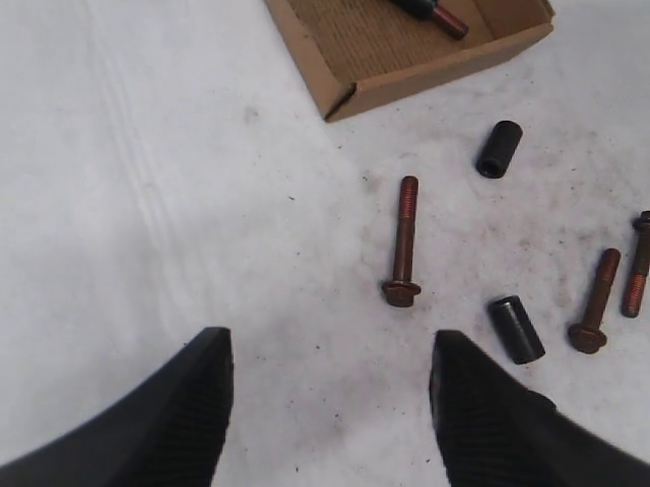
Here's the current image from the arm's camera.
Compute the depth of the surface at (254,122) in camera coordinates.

10 in.

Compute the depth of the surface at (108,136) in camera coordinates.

9 in.

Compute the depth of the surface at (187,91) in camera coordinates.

10 in.

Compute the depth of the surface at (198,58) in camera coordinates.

10 in.

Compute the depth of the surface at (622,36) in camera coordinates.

16 in.

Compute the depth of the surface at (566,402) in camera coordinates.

11 in.

